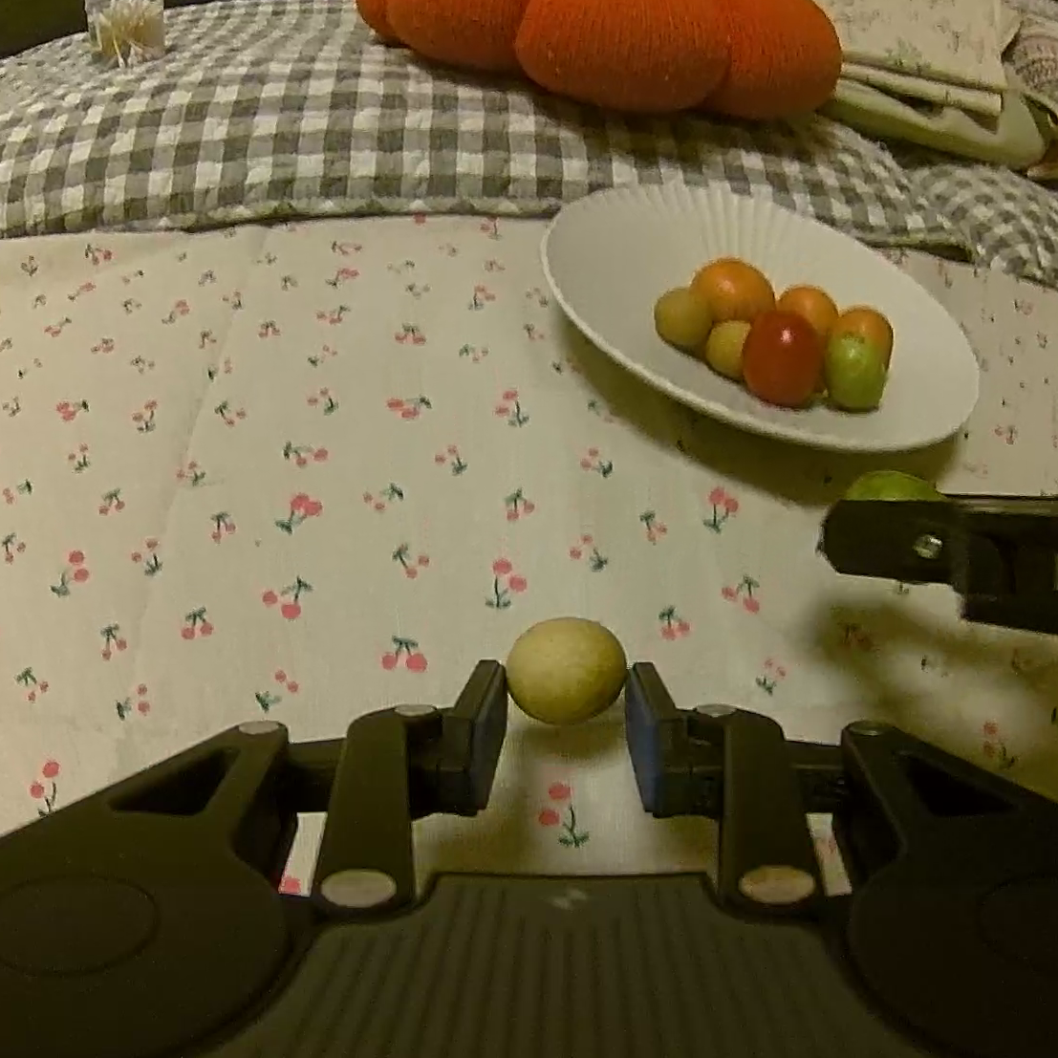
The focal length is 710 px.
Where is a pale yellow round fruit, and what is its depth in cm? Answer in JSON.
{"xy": [568, 670], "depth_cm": 14.9}
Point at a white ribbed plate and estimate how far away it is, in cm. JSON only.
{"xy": [673, 224], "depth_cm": 36.2}
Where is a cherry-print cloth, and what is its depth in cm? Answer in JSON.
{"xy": [243, 463], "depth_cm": 24.8}
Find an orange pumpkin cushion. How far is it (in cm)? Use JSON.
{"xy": [606, 13], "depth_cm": 33.7}
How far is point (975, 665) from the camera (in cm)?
22.9
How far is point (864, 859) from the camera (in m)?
0.077
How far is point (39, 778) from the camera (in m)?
0.157
